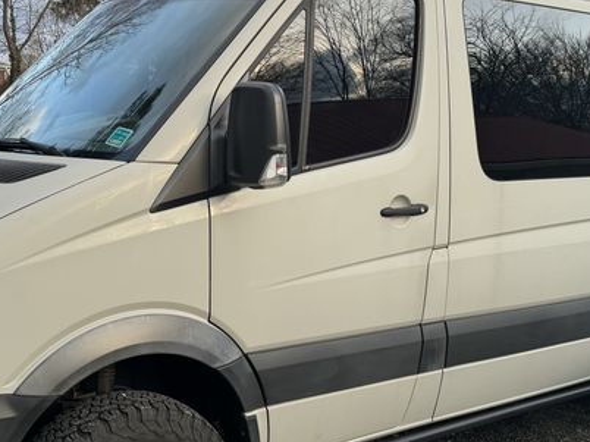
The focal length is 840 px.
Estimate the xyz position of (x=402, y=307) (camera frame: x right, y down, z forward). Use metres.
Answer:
(0.39, 0.32, 3.10)

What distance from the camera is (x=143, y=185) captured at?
248cm

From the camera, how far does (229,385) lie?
8.86ft

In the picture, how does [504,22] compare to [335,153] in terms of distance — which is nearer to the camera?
[335,153]

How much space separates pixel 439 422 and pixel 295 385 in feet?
2.73

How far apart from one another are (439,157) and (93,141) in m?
1.27

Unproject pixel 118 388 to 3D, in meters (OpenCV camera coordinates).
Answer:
(-0.56, 0.53, 2.63)

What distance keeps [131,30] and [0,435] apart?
162cm

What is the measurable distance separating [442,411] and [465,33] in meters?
1.49

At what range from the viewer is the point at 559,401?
3835 mm

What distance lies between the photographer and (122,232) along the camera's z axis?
244 cm

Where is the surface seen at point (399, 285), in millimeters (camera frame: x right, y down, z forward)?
(381, 235, 3078)

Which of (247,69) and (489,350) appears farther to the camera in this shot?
(489,350)

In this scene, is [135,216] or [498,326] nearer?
[135,216]

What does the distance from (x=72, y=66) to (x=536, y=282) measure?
2.09 metres

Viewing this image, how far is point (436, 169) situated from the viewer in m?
3.13

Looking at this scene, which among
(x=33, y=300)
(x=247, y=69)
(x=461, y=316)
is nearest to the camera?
(x=33, y=300)

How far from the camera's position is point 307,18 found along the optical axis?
290 centimetres

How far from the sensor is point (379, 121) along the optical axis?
3.02 metres

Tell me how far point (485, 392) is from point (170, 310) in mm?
1547

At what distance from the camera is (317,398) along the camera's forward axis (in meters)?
2.93

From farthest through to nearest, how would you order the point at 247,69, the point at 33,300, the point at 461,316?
the point at 461,316 → the point at 247,69 → the point at 33,300

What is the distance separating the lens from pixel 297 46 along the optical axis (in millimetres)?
2861
